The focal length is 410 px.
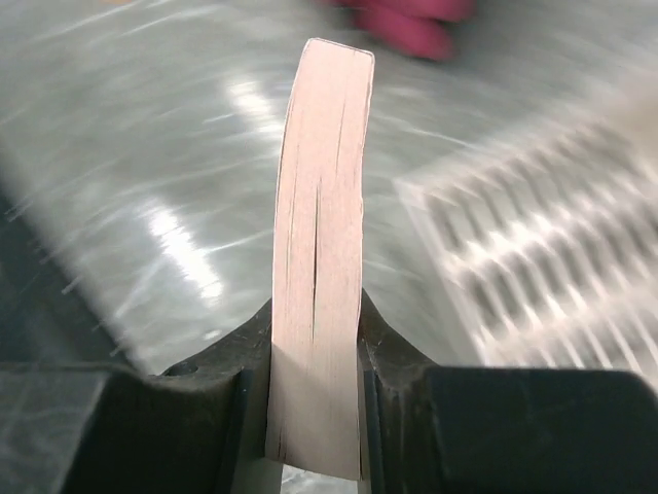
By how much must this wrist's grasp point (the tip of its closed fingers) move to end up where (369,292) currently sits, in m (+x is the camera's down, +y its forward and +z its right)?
(0.028, 0.246, 0.037)

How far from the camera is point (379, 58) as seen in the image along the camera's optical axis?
0.42 metres

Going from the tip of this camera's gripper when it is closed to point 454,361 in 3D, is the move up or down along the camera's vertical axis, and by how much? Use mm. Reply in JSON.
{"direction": "down", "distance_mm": 93}

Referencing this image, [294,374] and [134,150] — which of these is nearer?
[294,374]

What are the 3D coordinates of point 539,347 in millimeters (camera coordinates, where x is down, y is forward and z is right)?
(97, 381, 192)

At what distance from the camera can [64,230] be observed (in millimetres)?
408

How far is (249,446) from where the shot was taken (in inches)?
2.95

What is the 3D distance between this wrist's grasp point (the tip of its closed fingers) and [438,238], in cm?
27.1

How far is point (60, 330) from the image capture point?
0.39 meters

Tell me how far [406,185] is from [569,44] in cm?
23.1

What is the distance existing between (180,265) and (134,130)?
0.15m

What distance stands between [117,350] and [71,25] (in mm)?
352

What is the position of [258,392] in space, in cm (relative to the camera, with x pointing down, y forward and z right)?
(3.0, 8.3, -1.6)

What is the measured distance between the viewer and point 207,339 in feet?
1.29

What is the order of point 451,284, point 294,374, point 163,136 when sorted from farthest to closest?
point 163,136 > point 451,284 > point 294,374

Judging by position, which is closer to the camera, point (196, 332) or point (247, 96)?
point (196, 332)

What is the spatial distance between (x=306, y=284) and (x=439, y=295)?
0.31 meters

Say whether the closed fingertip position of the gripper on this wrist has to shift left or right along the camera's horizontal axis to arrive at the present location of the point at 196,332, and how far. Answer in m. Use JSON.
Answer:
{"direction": "left", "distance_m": 0.131}

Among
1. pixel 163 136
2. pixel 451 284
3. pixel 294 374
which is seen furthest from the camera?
pixel 163 136

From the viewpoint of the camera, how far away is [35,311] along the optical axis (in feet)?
1.30

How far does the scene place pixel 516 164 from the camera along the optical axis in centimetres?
40.4

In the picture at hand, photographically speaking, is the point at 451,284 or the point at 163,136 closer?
the point at 451,284

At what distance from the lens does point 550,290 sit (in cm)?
38.8

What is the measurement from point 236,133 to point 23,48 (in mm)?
255

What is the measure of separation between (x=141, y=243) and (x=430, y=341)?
302 mm

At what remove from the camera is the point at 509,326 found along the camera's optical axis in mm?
385

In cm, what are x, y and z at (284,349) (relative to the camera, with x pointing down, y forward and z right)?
(2.6, 10.0, -1.3)
